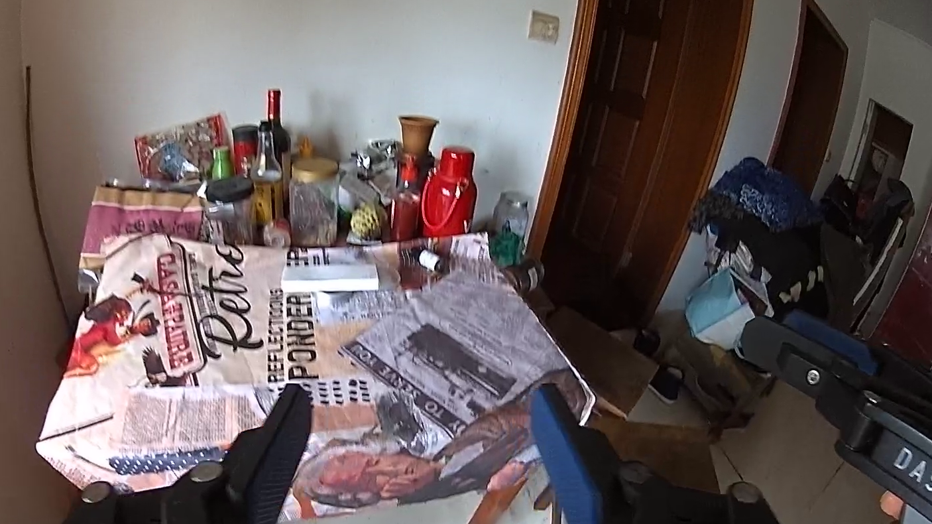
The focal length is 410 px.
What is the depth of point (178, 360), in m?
0.498
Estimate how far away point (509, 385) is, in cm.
53.6
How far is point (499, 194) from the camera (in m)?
1.200
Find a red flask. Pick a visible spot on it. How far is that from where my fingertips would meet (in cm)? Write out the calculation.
Where the fingertips would meet: pixel (421, 393), depth ≈ 13.1 cm
Red flask: pixel (448, 199), depth ≈ 76.2 cm
Ahead = object depth - fingertip depth = 76.2 - 13.1 = 63.1 cm
Right of the fingertips ≈ 5.1 cm
Down from the fingertips ≈ -20.0 cm
Total distance = √(ahead² + right² + down²) = √(63.1² + 5.1² + (-20.0)²) = 66.4 cm
